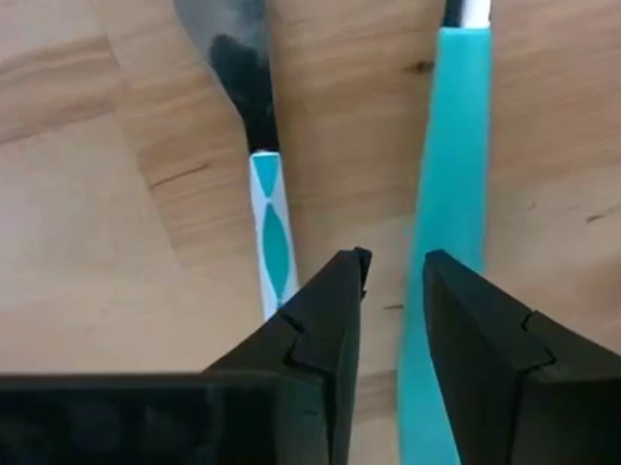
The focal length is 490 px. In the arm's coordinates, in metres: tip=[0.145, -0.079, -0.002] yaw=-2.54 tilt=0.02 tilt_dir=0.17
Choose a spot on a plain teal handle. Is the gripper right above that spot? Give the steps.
Plain teal handle: at (454, 174)
Where the gripper would land: (402, 252)
Error right in the image ≈ 0.010 m
Error up in the image ≈ 0.025 m
Image right, in the arm's axes = (cos(yaw), sin(yaw)) = (cos(-2.54), sin(-2.54)) = (-0.824, -0.566)
Image up, in the arm's axes = (-sin(yaw), cos(yaw)) = (0.566, -0.824)
Move = error right × image right + error up × image up = 0.010 × (-0.824, -0.566) + 0.025 × (0.566, -0.824) = (0.006, -0.026) m
Goal = tip + move = (0.145, -0.079) + (0.006, -0.026) = (0.151, -0.105) m
Distance to move = √(0.006² + (-0.026)²) = 0.027 m
Lined up (within 0.02 m)? 0.027 ≥ 0.02, so no
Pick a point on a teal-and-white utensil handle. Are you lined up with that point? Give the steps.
Teal-and-white utensil handle: at (267, 187)
Where the gripper would land: (402, 252)
Error right in the image ≈ -0.031 m
Error up in the image ≈ 0.020 m
Image right, in the arm's axes = (cos(yaw), sin(yaw)) = (cos(-2.54), sin(-2.54)) = (-0.824, -0.566)
Image up, in the arm's axes = (-sin(yaw), cos(yaw)) = (0.566, -0.824)
Move = error right × image right + error up × image up = -0.031 × (-0.824, -0.566) + 0.020 × (0.566, -0.824) = (0.037, 0.001) m
Goal = tip + move = (0.145, -0.079) + (0.037, 0.001) = (0.182, -0.078) m
Distance to move = √(0.037² + 0.001²) = 0.037 m
Lined up (within 0.02 m)? 0.037 ≥ 0.02, so no
